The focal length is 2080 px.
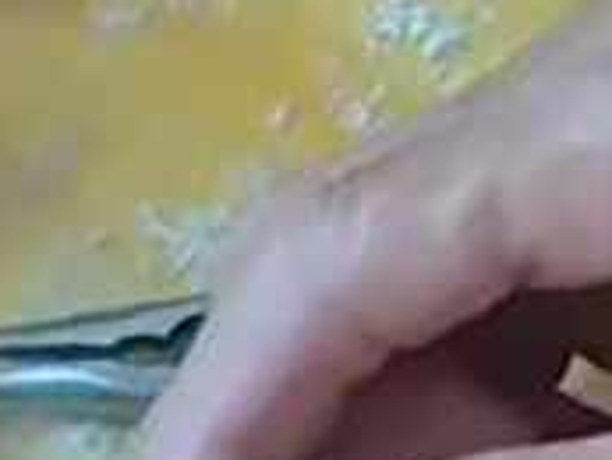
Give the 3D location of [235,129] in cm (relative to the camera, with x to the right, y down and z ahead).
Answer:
(-1.1, -1.6, 33.0)

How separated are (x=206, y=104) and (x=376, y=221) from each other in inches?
4.93

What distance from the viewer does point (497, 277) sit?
0.693ft

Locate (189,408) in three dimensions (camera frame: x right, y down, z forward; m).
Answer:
(-0.012, 0.018, 0.211)

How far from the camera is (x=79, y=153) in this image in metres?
0.329

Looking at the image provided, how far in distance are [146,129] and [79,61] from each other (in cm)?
1.7

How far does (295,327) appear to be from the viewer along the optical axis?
0.211 meters

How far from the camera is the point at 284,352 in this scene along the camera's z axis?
0.692ft

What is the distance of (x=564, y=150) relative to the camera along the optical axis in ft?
0.681

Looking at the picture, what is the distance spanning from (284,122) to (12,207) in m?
0.045

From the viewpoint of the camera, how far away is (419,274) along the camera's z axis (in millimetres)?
210

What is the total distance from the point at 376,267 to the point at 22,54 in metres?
0.143

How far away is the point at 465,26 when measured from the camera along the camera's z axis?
34.1cm

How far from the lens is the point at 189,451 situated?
8.28 inches

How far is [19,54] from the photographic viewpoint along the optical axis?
0.338 m

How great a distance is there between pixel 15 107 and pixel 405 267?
138mm

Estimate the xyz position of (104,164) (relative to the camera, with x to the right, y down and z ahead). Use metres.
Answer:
(-0.032, -0.010, 0.327)
